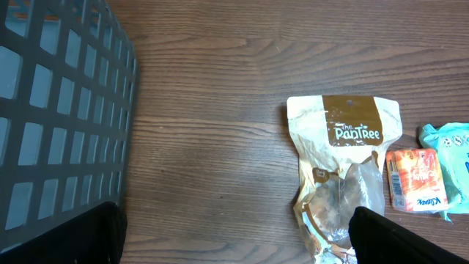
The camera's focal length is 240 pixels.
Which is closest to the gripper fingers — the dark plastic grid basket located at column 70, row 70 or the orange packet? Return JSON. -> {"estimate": "dark plastic grid basket"}
